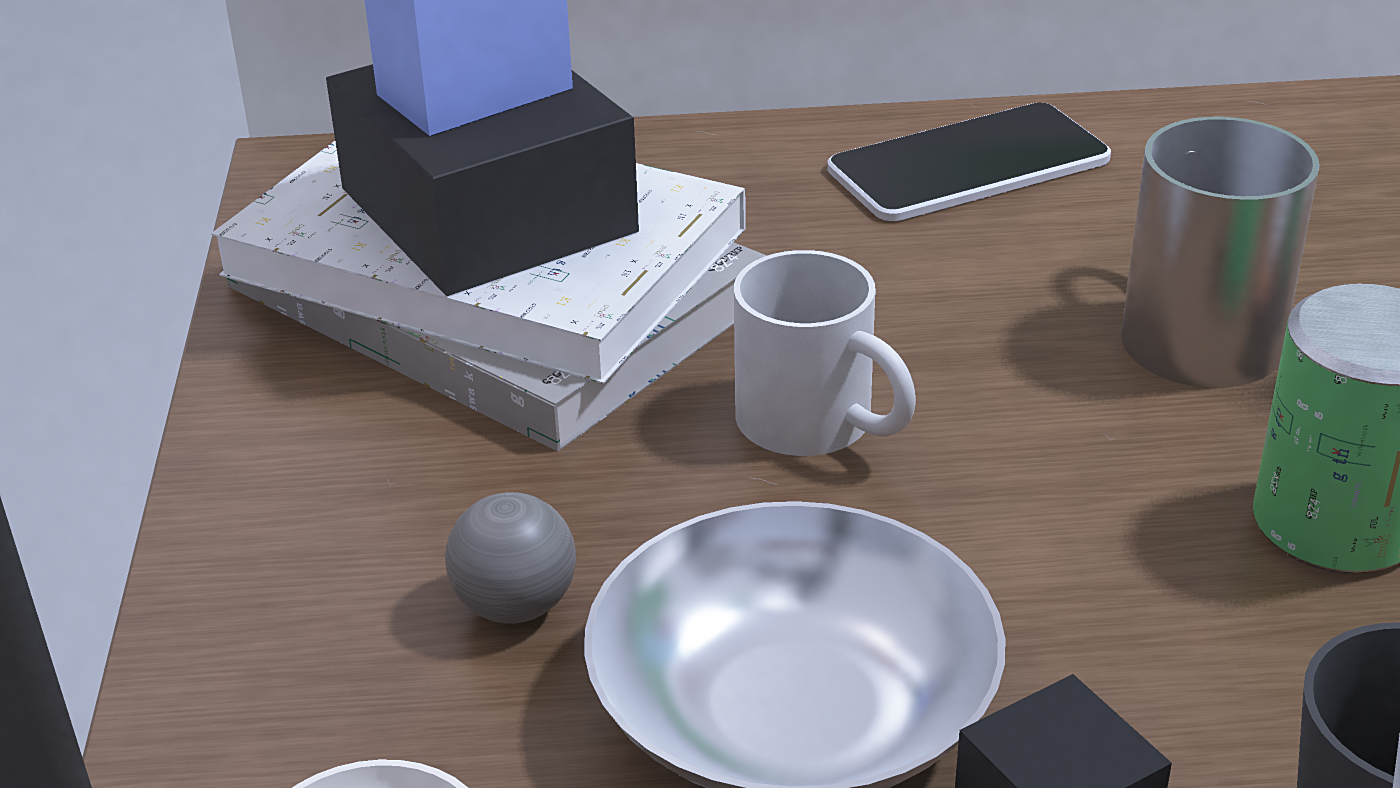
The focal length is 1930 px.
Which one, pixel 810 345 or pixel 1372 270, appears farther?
pixel 1372 270

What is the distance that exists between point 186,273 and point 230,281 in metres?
1.830

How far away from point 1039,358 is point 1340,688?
1.136 feet

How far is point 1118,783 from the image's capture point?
68.6cm

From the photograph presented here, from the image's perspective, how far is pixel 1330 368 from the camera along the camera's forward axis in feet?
2.621

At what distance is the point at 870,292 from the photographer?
35.82 inches

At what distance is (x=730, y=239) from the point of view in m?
1.039

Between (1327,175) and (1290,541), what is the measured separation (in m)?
0.361

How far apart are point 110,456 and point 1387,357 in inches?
77.50

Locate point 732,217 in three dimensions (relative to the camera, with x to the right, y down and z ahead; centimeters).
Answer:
(1.7, -9.5, 103.3)

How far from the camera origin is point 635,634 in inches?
31.57

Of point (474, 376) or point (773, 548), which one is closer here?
point (773, 548)

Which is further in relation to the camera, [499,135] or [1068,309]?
[1068,309]

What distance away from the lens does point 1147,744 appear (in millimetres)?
701

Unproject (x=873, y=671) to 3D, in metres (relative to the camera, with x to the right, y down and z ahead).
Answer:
(0.072, 0.116, 0.805)

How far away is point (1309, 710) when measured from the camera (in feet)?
2.085

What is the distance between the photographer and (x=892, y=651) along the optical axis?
2.660 ft
